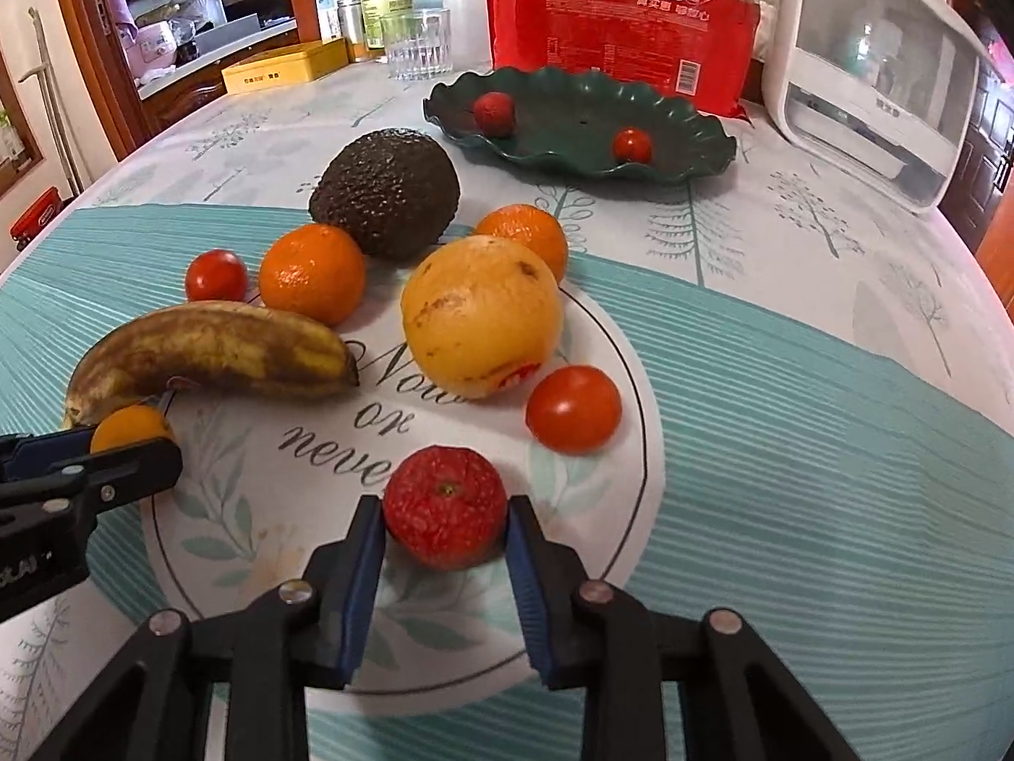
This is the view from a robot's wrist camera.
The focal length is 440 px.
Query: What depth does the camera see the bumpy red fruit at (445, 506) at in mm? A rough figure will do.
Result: The camera is 106 millimetres from the bumpy red fruit at (445, 506).
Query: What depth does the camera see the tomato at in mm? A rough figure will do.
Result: The camera is 127 millimetres from the tomato.
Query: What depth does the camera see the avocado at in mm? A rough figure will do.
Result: The camera is 167 millimetres from the avocado.
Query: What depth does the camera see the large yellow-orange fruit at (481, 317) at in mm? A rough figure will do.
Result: The camera is 121 millimetres from the large yellow-orange fruit at (481, 317).
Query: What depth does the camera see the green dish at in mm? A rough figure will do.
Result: The camera is 285 millimetres from the green dish.
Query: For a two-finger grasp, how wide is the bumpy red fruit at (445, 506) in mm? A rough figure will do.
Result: About 32 millimetres.
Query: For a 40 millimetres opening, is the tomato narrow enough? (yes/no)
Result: Yes
